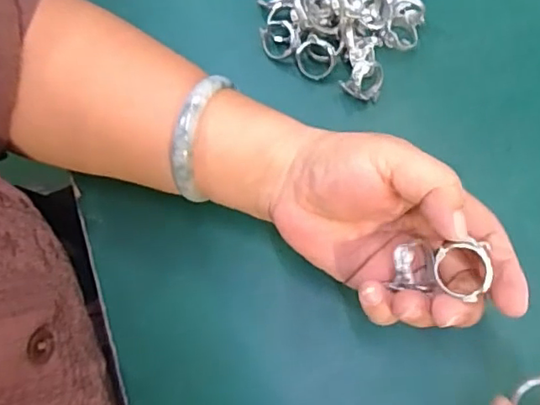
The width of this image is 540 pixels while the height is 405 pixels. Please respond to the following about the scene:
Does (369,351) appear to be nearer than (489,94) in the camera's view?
Yes

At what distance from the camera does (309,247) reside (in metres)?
0.280

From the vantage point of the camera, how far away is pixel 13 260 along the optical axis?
24.3cm

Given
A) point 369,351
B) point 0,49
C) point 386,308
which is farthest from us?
point 369,351

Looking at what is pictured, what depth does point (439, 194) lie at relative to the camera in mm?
233

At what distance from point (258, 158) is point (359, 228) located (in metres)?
0.060

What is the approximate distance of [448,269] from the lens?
0.263 m

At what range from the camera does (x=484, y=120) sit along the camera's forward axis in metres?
0.346

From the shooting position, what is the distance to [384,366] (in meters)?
0.304

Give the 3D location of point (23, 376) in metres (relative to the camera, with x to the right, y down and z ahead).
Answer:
(-0.095, 0.068, 0.233)

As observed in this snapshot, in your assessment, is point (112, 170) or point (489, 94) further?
point (489, 94)

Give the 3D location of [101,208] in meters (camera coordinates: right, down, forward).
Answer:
(-0.098, 0.003, 0.341)

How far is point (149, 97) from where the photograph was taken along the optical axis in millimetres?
288

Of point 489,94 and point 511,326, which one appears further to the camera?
point 489,94

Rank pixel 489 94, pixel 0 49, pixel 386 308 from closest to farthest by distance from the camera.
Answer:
1. pixel 386 308
2. pixel 0 49
3. pixel 489 94

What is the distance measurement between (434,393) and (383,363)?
0.101 feet

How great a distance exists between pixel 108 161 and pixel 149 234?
0.051 metres

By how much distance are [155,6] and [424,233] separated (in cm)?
24.8

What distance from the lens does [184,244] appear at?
33.2 centimetres

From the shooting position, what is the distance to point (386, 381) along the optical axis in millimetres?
302

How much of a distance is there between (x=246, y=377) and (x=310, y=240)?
88mm

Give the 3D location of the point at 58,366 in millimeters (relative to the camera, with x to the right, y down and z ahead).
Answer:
(-86, 68, 245)

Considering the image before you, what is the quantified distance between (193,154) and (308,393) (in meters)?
0.142
